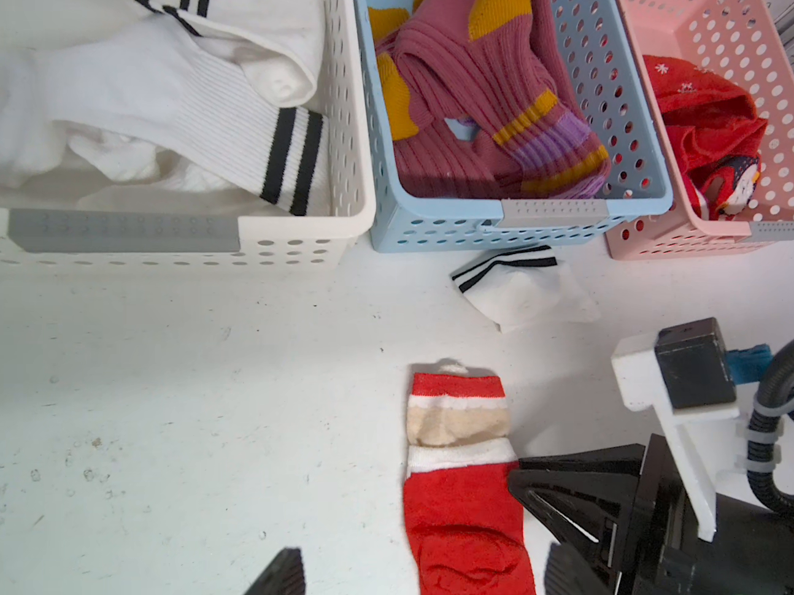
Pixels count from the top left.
[request] How far laterally do the gripper fingers have to travel to be aligned with the blue basket at (577, 221)? Use meters. Count right as positive.
[reply] +0.095
[request] Tell me whether the blue basket at (577, 221) is above or below the gripper axis in the wrist view, and how far. Use meters. Use signs: + is down.
[reply] -0.029
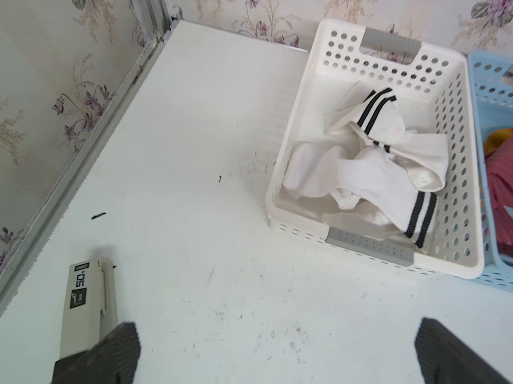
[request] How far laterally do the gripper fingers have to travel to be aligned with the white basket at (429, 85)? Use meters. Positive means right.
[reply] +0.229
[request] Tell me whether the white basket at (429, 85) is above or below the gripper axis in the wrist view, and how far. Use meters. Positive means down.
[reply] -0.008
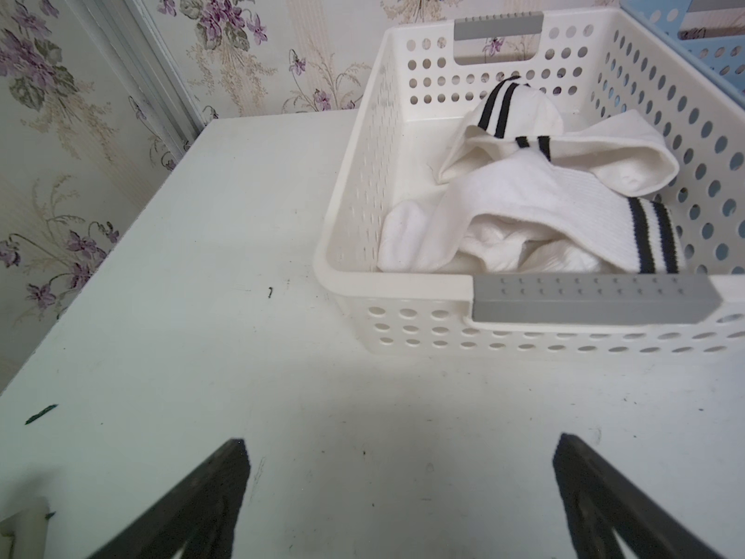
[request] How far laterally do the gripper fingers have to travel to be aligned with the white basket at (606, 68)? Use meters. Count right as positive.
[reply] +0.183
[request] Tell me whether the blue basket at (718, 55) is above or below the gripper axis in the wrist view, and how far. Use meters. Use signs: + is down.
[reply] -0.130
